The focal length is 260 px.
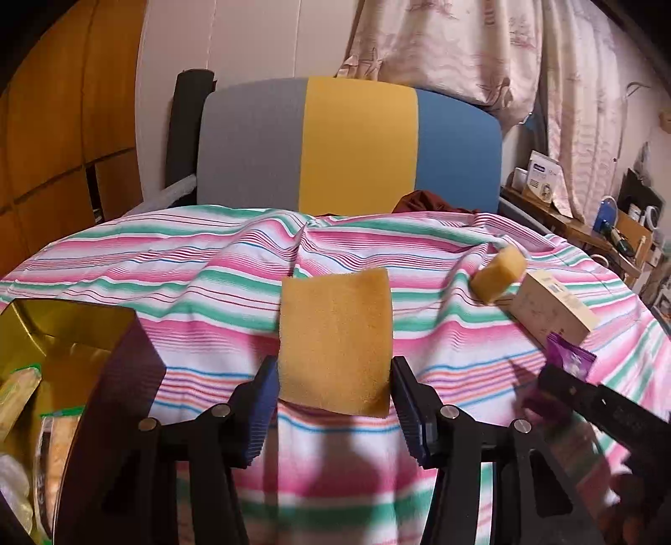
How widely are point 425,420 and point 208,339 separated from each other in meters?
0.155

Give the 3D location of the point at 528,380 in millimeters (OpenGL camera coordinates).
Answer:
(161, -73, -158)

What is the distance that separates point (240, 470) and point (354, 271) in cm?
21.8

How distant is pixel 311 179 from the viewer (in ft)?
2.489

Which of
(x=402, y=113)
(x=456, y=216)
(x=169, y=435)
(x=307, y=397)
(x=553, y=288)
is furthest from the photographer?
(x=402, y=113)

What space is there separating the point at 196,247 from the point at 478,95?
106.9 cm

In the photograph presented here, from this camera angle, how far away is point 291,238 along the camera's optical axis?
303 millimetres

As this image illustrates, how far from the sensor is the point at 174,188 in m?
0.643

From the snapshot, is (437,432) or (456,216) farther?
(456,216)

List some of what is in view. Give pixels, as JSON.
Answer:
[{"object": "yellow sponge", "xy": [336, 340]}, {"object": "gold box", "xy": [63, 336]}, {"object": "packet", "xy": [570, 356]}]

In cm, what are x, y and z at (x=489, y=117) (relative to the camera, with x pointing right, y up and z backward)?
(60.4, 68.0, -68.4)

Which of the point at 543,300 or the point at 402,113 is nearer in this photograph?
the point at 543,300

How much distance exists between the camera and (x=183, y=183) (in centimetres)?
68.9

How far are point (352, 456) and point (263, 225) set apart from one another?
10.21 inches

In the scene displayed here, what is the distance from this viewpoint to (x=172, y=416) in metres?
0.123

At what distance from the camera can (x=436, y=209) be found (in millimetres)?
541

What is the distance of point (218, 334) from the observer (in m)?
0.172

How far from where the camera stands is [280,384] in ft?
0.399
